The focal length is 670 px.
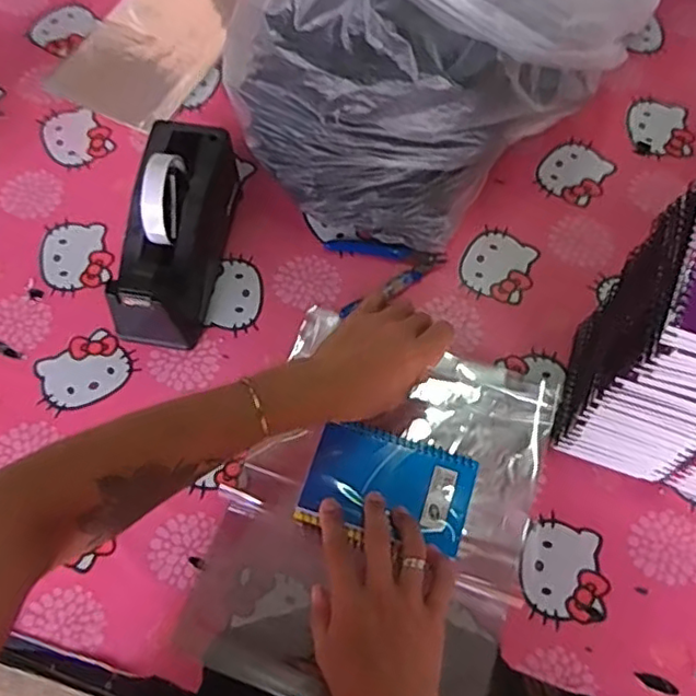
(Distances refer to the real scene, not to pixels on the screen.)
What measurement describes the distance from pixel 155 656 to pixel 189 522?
109 millimetres

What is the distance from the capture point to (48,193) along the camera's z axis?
0.74m

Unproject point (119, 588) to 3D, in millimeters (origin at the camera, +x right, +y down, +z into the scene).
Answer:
(-196, 206, 575)

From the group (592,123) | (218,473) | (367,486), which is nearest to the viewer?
(367,486)

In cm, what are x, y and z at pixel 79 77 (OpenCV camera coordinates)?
(-32.7, -33.0, 81.5)

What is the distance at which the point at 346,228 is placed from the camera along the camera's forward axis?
708mm

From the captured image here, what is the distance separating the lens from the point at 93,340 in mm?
666

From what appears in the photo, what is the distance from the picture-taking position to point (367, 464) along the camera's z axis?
0.56 m

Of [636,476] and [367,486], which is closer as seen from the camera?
[367,486]

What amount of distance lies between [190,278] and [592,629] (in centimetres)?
47.2

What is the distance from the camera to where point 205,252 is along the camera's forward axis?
655 mm

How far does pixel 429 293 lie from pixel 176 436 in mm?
334

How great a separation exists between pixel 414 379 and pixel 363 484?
0.10 m

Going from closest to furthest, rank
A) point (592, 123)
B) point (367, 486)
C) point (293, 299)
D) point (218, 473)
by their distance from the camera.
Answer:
point (367, 486) → point (218, 473) → point (293, 299) → point (592, 123)

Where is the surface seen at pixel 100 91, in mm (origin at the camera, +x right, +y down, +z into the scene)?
(-296, -307, 801)

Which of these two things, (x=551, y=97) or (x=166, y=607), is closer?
(x=166, y=607)

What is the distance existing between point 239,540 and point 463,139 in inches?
16.83

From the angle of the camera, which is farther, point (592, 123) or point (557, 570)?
point (592, 123)

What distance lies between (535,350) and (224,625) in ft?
1.26

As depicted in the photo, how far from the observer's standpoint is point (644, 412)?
1.652 ft

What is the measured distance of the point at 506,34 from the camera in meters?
0.57

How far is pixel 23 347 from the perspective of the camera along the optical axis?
66.6 cm

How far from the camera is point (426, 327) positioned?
1.847 feet
